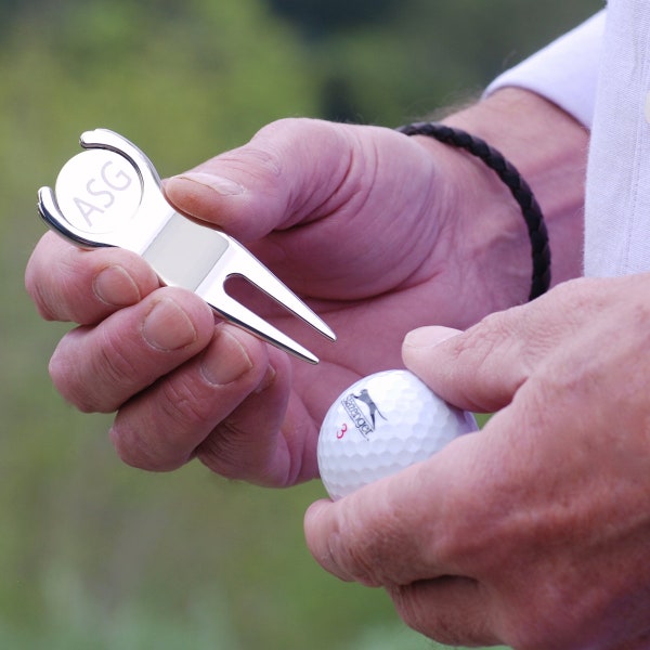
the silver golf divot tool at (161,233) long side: 3.3 inches
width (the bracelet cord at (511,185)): 0.2 inches
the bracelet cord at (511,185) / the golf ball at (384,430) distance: 5.9 inches
